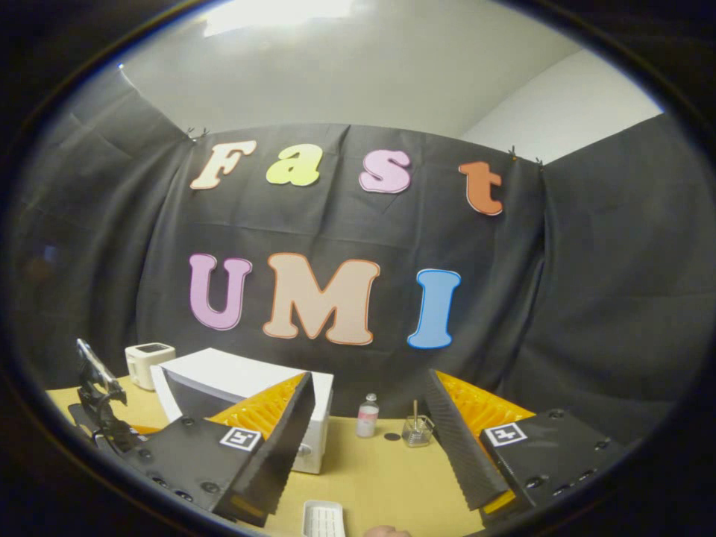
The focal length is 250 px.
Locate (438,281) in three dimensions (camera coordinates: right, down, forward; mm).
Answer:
(269, 49, 767)

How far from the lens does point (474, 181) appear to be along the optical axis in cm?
80.5

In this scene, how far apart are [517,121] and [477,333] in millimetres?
1571

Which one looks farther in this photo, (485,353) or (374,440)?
(485,353)

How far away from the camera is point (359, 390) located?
28.41 inches

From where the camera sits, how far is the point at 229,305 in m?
0.729

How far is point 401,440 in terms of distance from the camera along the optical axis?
57.8 cm

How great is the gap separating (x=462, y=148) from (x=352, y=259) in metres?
0.745

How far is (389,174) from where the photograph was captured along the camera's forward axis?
82.0 cm

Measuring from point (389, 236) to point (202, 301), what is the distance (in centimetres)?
72.5

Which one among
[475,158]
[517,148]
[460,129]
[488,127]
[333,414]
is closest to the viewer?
[333,414]

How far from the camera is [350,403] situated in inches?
28.22

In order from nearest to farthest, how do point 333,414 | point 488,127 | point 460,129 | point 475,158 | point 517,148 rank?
point 333,414
point 475,158
point 517,148
point 488,127
point 460,129

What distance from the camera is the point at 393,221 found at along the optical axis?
2.595 ft

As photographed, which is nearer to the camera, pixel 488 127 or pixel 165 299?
pixel 165 299

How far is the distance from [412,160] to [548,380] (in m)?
1.071

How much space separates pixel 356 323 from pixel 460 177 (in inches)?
29.16

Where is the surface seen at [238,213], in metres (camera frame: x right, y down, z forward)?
(-0.445, -0.231, 0.781)

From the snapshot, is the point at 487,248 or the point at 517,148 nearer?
the point at 487,248

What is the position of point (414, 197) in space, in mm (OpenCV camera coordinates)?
(201, -293, 808)

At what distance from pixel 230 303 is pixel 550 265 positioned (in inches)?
46.63

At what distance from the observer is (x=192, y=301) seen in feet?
2.384

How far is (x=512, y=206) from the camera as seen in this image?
0.789m
